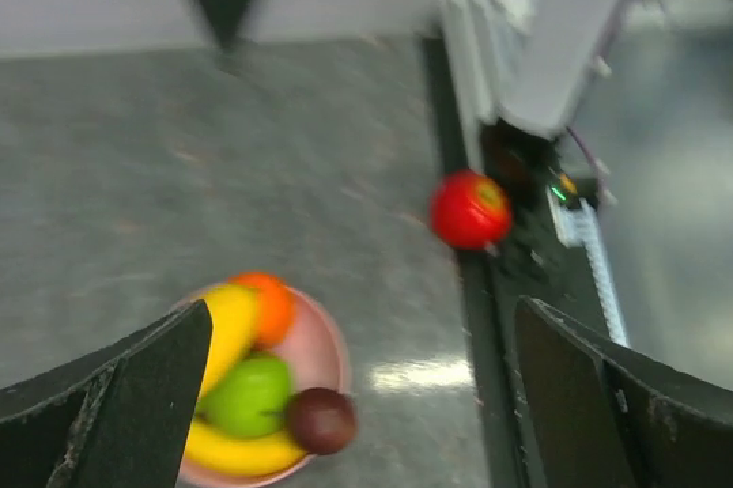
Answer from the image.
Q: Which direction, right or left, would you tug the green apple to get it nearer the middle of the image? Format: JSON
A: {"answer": "right"}
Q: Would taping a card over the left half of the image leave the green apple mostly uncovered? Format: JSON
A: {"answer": "no"}
